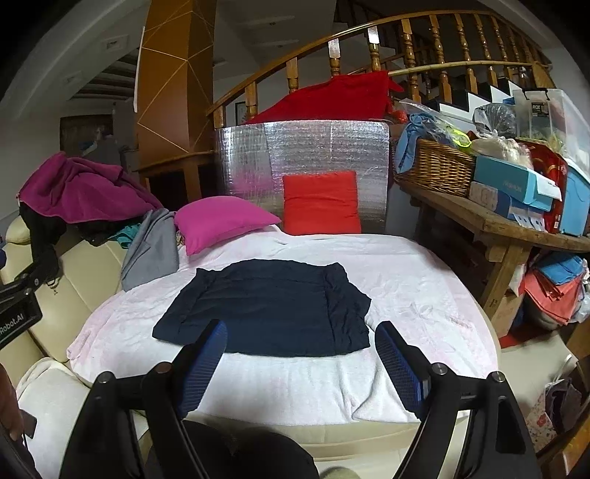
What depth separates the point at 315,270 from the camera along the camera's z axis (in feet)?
2.08

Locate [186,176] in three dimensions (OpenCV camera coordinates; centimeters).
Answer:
(-60.2, -44.1, 104.6)

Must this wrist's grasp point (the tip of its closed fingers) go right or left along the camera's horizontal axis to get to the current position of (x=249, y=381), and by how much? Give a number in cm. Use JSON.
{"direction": "left", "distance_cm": 9.7}

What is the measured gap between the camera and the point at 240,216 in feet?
2.79

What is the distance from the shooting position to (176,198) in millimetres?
1101

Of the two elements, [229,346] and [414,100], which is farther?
[414,100]

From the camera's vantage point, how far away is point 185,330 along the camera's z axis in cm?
42.5

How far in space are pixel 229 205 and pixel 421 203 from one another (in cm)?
107.7

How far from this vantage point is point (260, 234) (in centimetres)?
93.5

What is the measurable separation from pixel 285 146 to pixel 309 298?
948 millimetres

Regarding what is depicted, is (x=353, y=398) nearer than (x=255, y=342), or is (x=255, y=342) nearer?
(x=353, y=398)

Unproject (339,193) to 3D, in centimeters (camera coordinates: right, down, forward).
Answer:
(21.0, -33.9, 113.9)

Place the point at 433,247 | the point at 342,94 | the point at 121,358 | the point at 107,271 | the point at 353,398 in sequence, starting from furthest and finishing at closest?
the point at 433,247, the point at 342,94, the point at 107,271, the point at 121,358, the point at 353,398

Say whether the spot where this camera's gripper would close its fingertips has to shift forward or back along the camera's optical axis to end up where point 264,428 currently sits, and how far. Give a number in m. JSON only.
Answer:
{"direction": "forward", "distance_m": 0.193}

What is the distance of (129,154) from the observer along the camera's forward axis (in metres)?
3.44

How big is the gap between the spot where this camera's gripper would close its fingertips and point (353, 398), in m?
0.32

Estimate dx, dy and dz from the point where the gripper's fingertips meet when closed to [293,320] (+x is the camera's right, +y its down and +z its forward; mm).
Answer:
(-14, 93, 336)

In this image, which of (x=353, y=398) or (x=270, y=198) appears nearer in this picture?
(x=353, y=398)

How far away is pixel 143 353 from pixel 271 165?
43.89 inches

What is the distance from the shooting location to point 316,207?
1.12 m

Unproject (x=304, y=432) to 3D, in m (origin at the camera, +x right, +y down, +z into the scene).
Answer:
(0.008, 0.315, 0.321)

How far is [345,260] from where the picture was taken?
79.2 centimetres

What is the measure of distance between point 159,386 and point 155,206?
46.64 inches

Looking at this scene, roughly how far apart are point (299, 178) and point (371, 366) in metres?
1.04

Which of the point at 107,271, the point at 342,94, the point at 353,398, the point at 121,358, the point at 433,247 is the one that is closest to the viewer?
the point at 353,398

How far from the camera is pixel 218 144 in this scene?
1.15 m

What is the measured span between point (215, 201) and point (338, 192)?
24.50 inches
